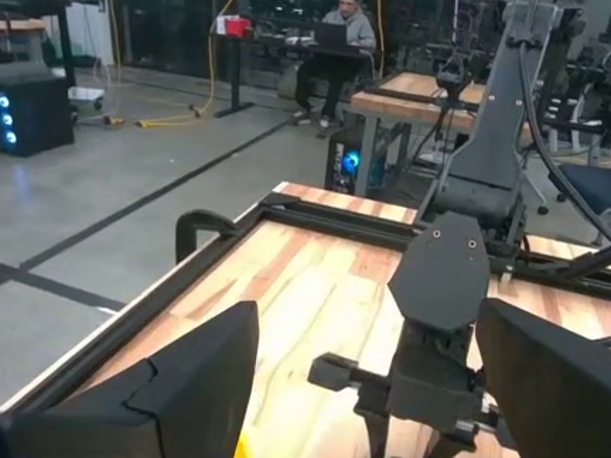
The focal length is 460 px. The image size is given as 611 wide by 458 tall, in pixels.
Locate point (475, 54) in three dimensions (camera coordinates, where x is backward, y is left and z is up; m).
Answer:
(-1.911, -0.725, 0.742)

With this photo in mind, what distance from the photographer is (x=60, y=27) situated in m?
3.656

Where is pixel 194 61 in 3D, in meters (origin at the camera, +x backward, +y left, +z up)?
(-5.036, 1.192, 1.810)

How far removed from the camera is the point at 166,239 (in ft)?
8.129

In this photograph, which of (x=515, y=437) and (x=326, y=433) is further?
(x=326, y=433)

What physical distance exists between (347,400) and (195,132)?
400.7 centimetres

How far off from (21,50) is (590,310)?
4.296 metres

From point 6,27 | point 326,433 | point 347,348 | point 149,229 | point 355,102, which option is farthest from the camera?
point 6,27

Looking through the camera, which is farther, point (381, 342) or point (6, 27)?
point (6, 27)

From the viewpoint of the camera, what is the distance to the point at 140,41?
5124 mm

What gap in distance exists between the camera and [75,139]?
3.803 metres

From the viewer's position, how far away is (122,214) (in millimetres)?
2697

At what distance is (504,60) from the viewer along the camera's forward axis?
0.396 metres

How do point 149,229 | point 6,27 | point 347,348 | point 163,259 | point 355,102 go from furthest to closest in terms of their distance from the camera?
point 6,27, point 149,229, point 163,259, point 355,102, point 347,348

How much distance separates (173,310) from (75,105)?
4191mm

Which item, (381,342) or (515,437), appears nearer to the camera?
(515,437)

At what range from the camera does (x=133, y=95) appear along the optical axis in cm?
493.1

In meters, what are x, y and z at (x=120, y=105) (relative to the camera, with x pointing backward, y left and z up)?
(-4.629, 1.814, 1.220)

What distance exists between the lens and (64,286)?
6.713 feet

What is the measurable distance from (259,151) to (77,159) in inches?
53.54

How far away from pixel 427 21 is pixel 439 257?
3.990 m

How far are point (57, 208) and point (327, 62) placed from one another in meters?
2.549

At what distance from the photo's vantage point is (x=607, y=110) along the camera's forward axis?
5.133 ft
